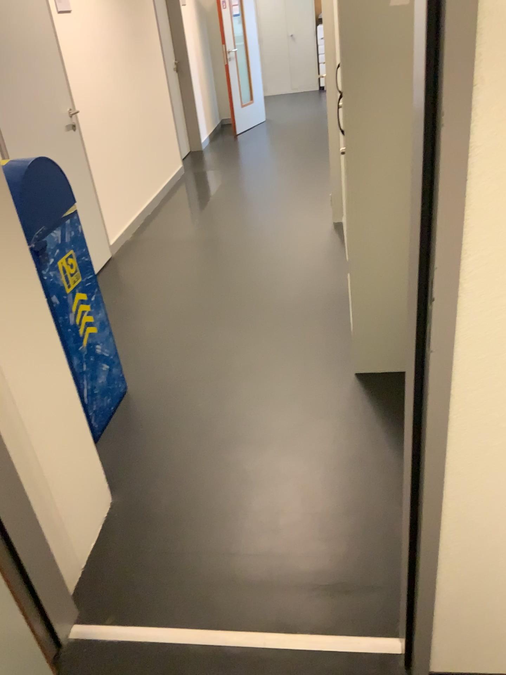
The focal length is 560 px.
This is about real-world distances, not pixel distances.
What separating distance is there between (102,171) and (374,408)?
2778 mm

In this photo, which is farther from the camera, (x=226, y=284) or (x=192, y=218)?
(x=192, y=218)

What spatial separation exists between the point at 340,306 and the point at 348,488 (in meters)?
1.34

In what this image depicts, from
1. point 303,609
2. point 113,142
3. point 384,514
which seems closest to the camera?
point 303,609

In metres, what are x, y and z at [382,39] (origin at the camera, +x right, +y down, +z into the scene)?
(0.43, -0.95, 1.84)

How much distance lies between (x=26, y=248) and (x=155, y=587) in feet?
3.41

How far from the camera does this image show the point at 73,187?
3.63 metres

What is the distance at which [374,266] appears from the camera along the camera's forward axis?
7.33 feet

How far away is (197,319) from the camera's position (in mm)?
3123

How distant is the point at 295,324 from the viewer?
9.66 ft

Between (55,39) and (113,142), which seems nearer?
(55,39)

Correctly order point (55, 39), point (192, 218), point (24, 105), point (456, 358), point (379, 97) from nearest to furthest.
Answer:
1. point (456, 358)
2. point (379, 97)
3. point (24, 105)
4. point (55, 39)
5. point (192, 218)

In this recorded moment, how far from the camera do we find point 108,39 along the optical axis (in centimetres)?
412

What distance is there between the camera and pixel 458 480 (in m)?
1.02

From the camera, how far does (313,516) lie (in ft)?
5.95

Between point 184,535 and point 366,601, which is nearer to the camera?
point 366,601

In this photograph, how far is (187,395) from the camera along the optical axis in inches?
98.3

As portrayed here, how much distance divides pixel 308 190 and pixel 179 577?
3936mm

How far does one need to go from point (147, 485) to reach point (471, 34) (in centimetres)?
175

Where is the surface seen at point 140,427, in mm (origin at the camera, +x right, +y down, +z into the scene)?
(-465, 402, 2334)

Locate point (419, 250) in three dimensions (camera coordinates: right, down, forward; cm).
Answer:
(25, -12, 85)

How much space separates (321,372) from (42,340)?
1.34 metres

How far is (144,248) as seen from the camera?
4203 mm
